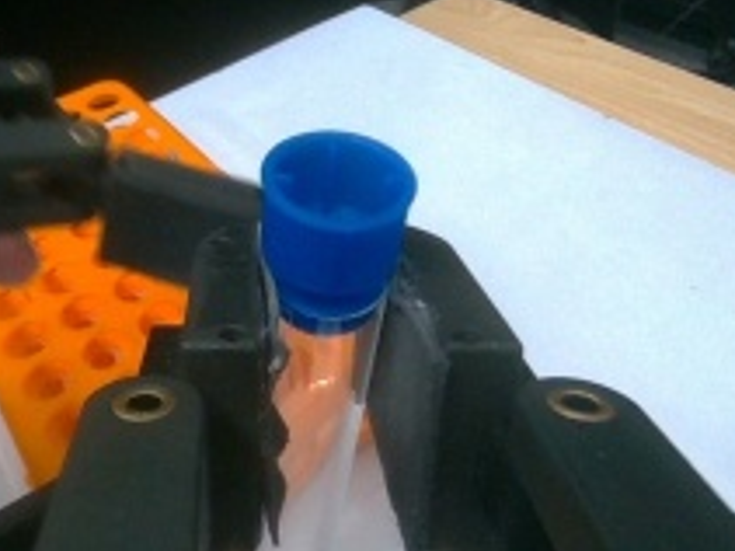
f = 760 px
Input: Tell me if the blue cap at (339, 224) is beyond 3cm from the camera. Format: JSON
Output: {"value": true}
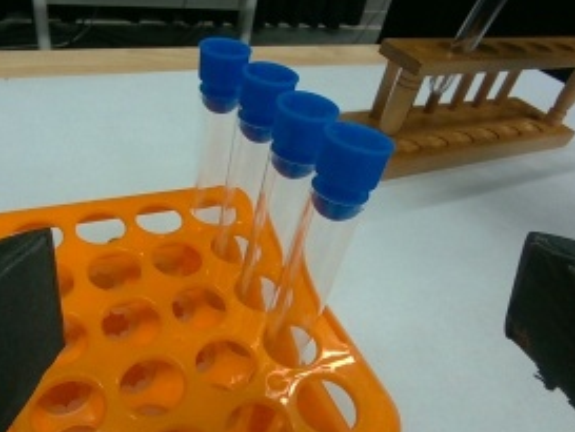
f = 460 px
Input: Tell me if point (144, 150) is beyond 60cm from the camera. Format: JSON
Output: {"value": false}
